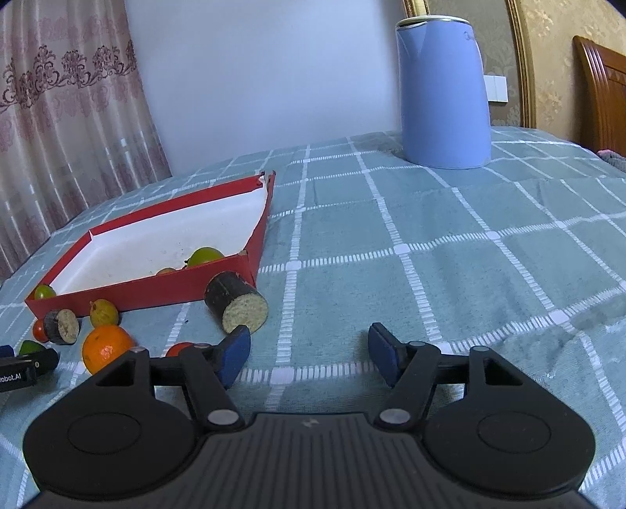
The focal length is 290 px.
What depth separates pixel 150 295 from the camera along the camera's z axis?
218mm

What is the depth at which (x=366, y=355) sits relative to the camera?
156mm

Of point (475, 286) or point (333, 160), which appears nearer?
point (475, 286)

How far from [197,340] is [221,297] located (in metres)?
0.04

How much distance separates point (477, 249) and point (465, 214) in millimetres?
63

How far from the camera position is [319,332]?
0.18 metres

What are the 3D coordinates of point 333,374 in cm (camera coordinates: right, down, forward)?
(1.3, 6.1, 14.9)

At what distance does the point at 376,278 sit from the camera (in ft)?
0.68

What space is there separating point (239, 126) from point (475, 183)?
3.457 feet

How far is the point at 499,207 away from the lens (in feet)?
0.84

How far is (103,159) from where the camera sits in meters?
1.00

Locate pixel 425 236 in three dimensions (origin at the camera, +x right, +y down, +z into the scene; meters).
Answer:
(0.100, -0.021, 0.238)

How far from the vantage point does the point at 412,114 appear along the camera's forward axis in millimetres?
367

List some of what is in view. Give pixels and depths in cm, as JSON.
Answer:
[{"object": "checked teal cloth", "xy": [450, 243], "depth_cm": 22.3}, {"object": "blue kettle", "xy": [444, 92], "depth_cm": 31.4}, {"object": "orange", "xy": [107, 349], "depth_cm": 15.7}]

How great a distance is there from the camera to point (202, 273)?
207 millimetres

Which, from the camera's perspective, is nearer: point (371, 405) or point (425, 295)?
point (371, 405)

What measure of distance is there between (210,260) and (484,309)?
199mm

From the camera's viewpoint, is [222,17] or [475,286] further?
[222,17]
